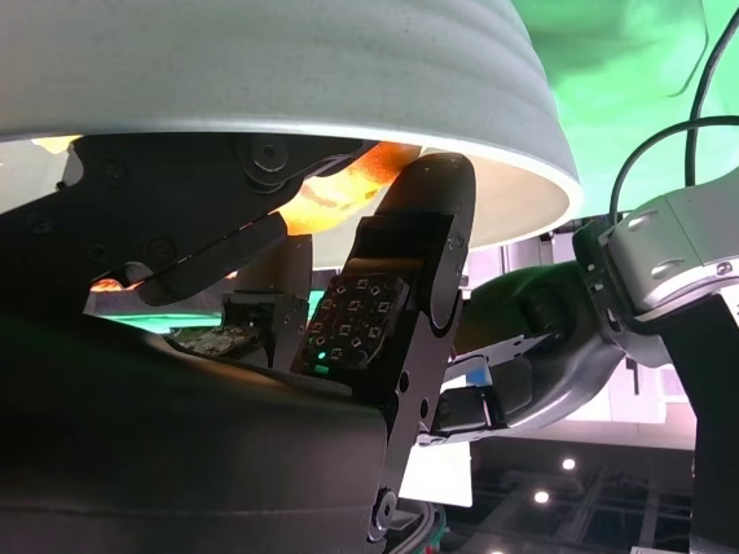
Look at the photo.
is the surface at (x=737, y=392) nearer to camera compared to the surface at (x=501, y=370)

Yes

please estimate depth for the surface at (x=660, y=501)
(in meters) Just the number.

4.43

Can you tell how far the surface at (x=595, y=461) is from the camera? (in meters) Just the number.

5.26

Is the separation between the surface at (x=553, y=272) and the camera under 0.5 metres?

Yes

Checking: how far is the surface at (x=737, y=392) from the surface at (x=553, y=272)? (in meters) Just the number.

0.09

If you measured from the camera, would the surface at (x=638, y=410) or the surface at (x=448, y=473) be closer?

surface at (x=448, y=473)

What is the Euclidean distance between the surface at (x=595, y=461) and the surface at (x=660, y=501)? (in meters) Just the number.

0.86

